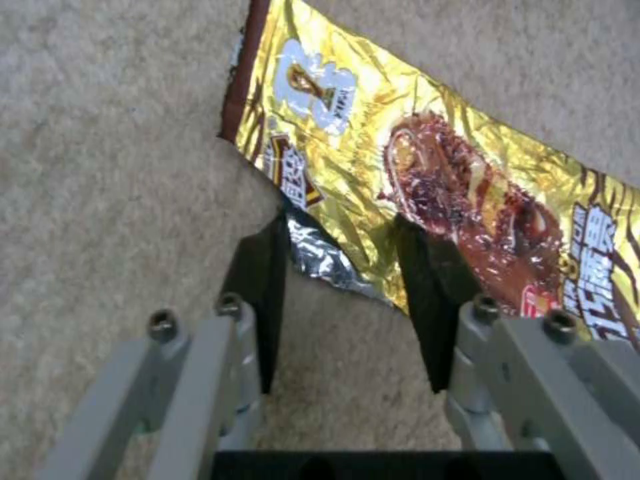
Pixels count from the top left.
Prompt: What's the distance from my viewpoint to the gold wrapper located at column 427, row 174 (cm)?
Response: about 13.5cm

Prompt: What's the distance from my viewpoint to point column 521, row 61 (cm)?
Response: about 17.5cm

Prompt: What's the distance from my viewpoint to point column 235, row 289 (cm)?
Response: about 8.7cm

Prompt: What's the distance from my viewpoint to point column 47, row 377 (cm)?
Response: about 10.1cm

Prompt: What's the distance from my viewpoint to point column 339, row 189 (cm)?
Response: about 12.5cm

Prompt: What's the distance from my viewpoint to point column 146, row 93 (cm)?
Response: about 12.3cm

